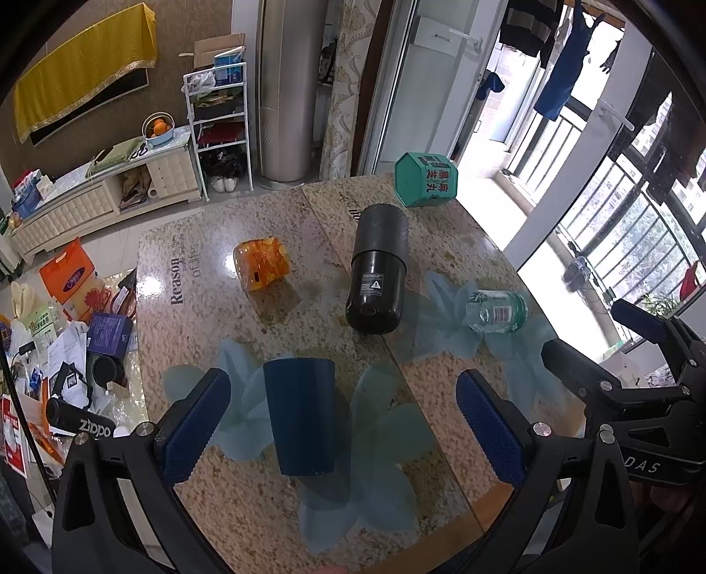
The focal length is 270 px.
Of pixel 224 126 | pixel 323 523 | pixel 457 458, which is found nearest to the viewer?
pixel 323 523

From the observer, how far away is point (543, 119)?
1.556 m

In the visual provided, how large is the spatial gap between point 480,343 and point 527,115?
2482mm

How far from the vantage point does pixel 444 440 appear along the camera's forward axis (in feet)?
0.942

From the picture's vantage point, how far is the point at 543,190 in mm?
1894

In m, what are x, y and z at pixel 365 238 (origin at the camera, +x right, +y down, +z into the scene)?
(0.024, -0.073, 0.353)

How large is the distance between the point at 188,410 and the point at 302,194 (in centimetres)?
46.6

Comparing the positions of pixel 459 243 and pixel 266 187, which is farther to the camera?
pixel 266 187

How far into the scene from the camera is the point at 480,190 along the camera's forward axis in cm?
204.5

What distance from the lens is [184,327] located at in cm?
31.6

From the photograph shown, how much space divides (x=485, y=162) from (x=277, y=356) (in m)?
2.483

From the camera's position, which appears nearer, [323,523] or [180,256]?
[323,523]

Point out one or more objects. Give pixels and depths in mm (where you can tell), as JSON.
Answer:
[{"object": "orange packet", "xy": [264, 264], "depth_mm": 320}, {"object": "worktop", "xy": [441, 384], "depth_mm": 327}, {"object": "clear bottle", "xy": [497, 311]}, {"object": "green box", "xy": [426, 179], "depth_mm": 435}, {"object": "dark blue cup", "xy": [302, 417], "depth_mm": 228}, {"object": "black canister", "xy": [377, 270], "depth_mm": 320}]

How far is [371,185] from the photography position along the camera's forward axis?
52.8 centimetres

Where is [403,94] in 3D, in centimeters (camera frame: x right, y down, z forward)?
(32.4, -115.8, 124.0)

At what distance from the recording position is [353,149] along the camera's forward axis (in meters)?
1.509

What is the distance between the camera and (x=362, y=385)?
0.315 meters

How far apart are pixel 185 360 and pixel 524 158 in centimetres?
286.1
